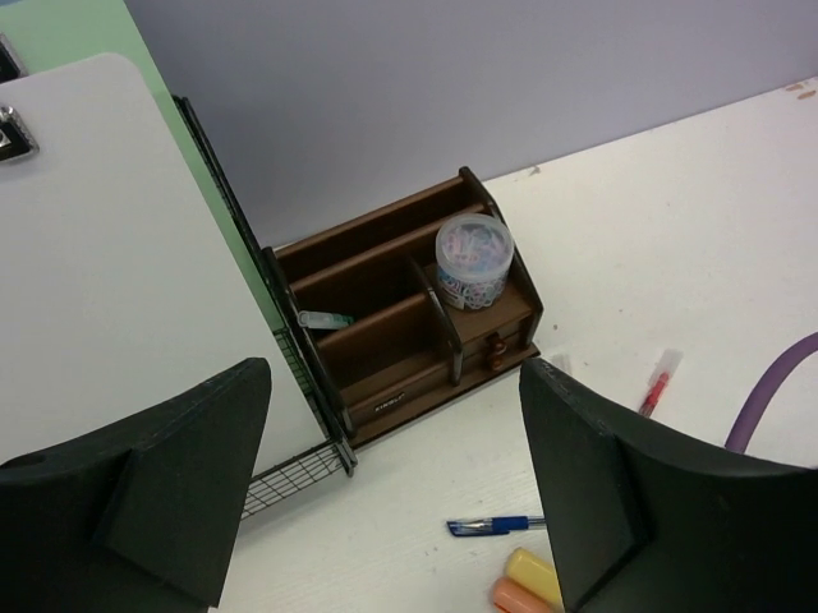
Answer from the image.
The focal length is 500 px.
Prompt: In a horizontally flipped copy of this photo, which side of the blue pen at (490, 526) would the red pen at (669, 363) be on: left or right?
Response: left

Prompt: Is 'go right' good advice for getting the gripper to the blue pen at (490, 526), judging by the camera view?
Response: yes

